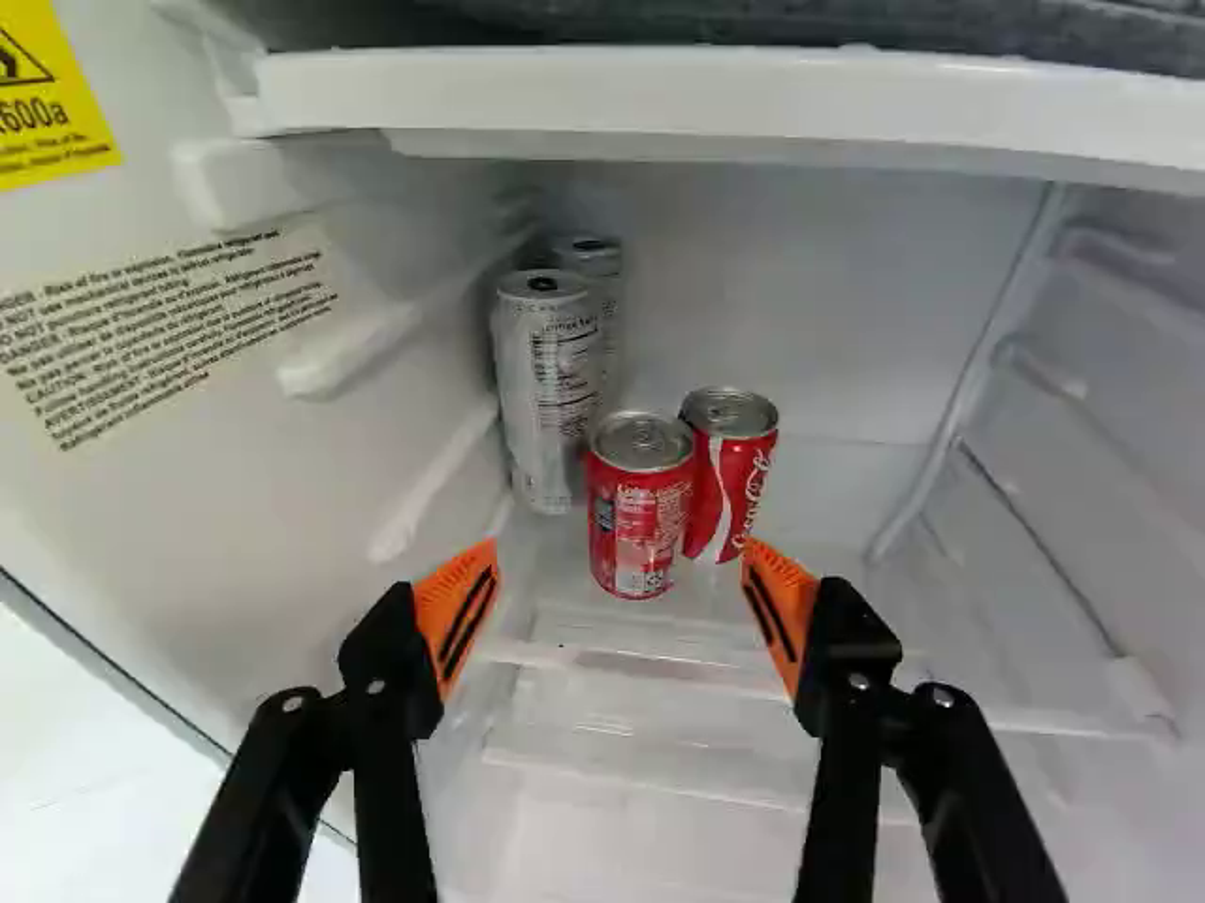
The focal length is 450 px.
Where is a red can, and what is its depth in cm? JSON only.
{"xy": [642, 452], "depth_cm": 23.2}
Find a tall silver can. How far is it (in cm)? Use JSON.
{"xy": [546, 311], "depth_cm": 24.5}
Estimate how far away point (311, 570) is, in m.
0.166
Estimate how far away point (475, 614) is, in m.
0.168
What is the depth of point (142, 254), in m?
0.101
